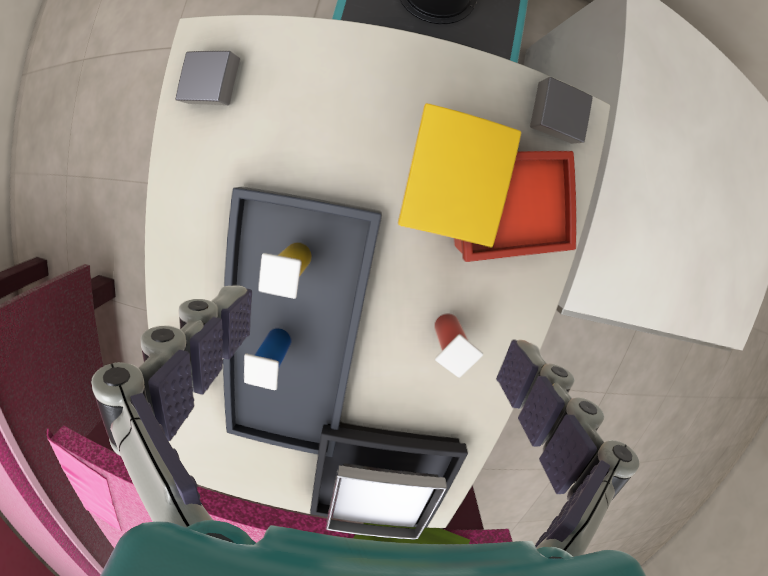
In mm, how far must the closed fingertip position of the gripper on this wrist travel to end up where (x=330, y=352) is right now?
244

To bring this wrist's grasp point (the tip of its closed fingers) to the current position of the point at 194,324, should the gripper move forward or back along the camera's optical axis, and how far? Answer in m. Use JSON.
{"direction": "back", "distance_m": 0.046}

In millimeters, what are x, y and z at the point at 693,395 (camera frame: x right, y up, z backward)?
(1794, -623, -1356)

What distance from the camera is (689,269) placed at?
0.535 m

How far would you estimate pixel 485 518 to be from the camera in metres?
1.581

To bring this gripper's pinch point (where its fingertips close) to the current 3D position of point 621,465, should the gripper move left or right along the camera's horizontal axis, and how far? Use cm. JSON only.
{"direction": "right", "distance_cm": 7.0}

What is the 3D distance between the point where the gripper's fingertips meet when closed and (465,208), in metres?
0.166

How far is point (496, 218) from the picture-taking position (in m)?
0.275

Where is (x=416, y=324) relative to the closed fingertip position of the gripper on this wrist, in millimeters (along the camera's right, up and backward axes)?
(37, -18, -229)

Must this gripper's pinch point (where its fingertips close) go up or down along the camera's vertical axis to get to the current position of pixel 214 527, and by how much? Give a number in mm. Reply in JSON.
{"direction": "down", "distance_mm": 18}

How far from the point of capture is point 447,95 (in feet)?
0.978

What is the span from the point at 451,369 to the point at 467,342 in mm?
31

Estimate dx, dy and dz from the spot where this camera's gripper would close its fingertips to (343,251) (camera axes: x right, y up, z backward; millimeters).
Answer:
(-39, 58, -194)

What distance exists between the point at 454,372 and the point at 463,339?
36 millimetres

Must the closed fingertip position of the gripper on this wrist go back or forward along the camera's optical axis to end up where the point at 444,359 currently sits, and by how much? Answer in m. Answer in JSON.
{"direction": "forward", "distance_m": 0.163}

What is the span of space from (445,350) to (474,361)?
0.032 metres

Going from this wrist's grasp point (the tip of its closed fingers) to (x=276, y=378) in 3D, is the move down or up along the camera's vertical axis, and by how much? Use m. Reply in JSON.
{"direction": "down", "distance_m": 0.064}

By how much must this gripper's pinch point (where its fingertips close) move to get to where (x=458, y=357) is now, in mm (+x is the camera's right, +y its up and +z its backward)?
(70, -43, -162)

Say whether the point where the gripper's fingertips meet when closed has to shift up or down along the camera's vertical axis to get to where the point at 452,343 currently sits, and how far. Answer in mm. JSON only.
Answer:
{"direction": "down", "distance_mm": 28}

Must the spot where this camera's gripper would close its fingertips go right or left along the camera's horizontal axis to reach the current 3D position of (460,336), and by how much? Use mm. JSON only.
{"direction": "right", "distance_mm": 70}
